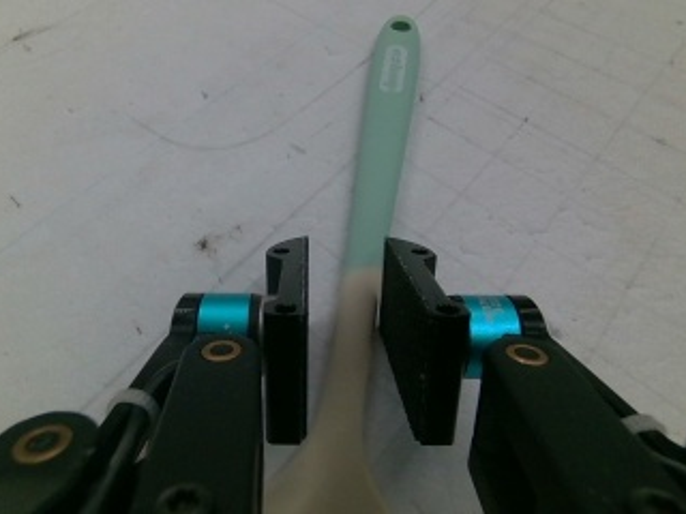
range to the spot at pixel (425,422): 0.077 meters
real distance the spot at pixel (273,22) to the spot at pixel (639,339): 0.155 meters
the spot at pixel (273,22) to the spot at pixel (524,223) depth separation: 0.040 meters
depth of the spot at pixel (457,110): 0.154 meters
depth reading for the spot at pixel (202,65): 0.157 meters
